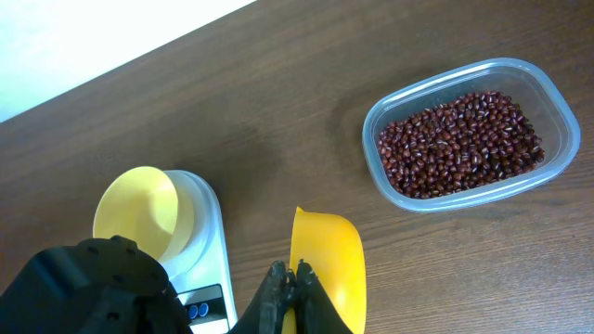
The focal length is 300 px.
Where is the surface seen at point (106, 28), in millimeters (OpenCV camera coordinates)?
(-306, -225, 486)

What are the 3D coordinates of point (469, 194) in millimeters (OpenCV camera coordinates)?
(142, 23, 243)

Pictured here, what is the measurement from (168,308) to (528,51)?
0.447 meters

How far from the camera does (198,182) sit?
0.391 m

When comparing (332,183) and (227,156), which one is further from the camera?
(227,156)

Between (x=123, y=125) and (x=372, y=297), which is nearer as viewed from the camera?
(x=372, y=297)

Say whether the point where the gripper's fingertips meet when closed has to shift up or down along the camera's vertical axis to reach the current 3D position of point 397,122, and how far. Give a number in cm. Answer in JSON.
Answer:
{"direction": "up", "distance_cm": 8.0}

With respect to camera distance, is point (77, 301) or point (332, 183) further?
point (332, 183)

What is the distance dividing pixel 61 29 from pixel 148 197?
12.78 inches

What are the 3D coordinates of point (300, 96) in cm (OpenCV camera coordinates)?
(0.8, -9.5, 41.1)

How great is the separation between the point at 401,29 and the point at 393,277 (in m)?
0.309

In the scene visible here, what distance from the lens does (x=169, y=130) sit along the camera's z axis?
1.546ft

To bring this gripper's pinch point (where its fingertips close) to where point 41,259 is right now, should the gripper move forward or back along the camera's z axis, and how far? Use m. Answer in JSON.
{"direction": "forward", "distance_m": 0.053}

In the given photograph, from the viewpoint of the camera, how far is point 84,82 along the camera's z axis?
57.9 centimetres

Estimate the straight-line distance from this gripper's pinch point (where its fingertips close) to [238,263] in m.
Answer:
0.294

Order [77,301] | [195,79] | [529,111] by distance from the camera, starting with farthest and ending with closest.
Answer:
1. [195,79]
2. [529,111]
3. [77,301]

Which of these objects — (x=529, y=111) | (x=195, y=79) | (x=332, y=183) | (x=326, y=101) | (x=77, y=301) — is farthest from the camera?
(x=195, y=79)

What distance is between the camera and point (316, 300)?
6.7 centimetres

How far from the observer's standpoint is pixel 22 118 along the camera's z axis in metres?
0.613

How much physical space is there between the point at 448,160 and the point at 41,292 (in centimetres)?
30.6

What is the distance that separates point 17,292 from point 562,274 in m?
0.395

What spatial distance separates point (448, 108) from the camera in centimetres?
30.1

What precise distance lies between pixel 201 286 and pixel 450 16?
449 millimetres

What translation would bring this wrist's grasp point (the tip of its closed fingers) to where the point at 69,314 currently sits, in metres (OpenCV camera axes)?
(-0.105, 0.035, 0.045)

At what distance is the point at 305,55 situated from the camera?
0.430 metres

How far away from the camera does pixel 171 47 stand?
1.731 feet

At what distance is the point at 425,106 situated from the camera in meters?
0.303
